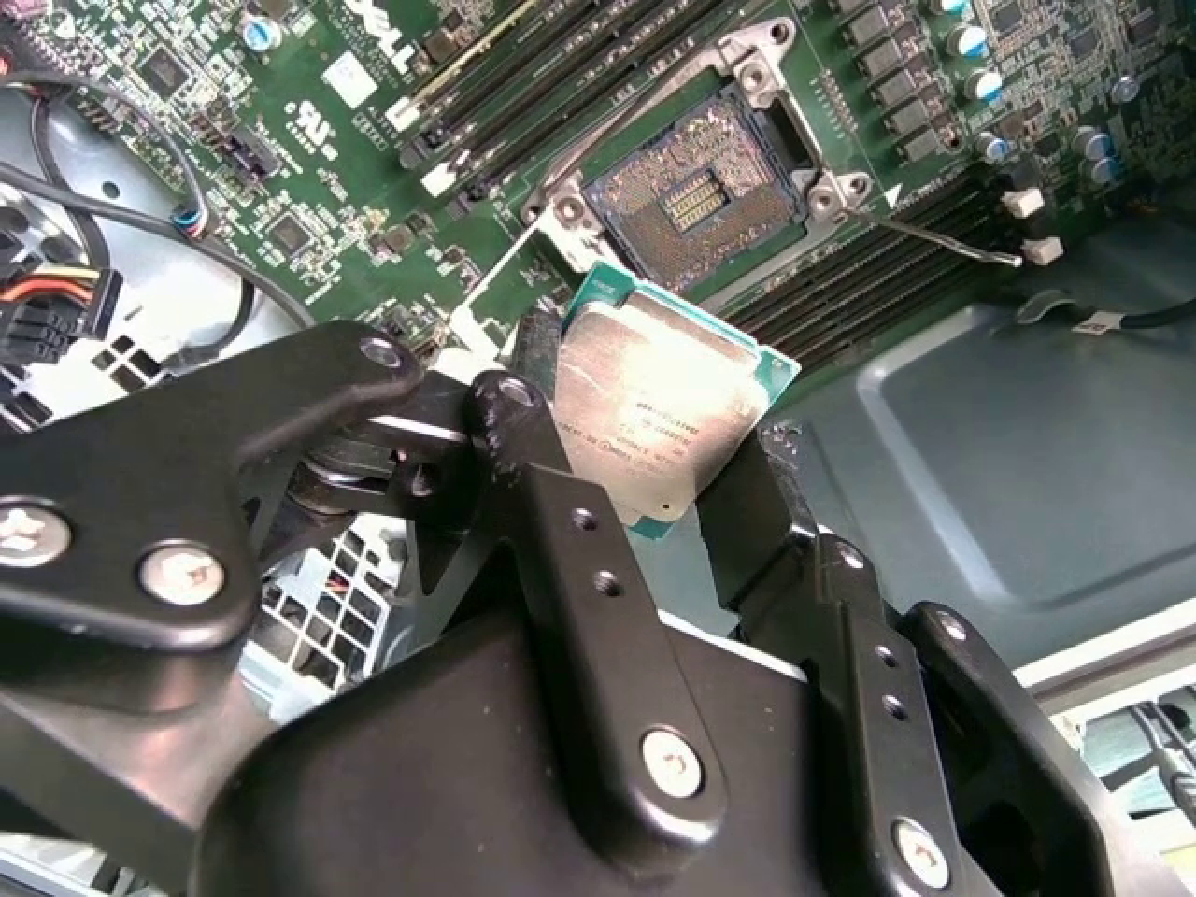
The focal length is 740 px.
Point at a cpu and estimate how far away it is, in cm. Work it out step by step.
Pixel: (654, 421)
Opposite edges: (558, 350), (731, 456)
Apparent span = √((731 - 558)² + (456 - 350)²) = 203 px
Real span ≈ 4.1 cm
Depth = focal length · real span / apparent span = 740 · 4.1 / 203 = 14.9 cm
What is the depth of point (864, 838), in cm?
6.7
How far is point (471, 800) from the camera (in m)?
0.06
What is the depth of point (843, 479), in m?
0.25
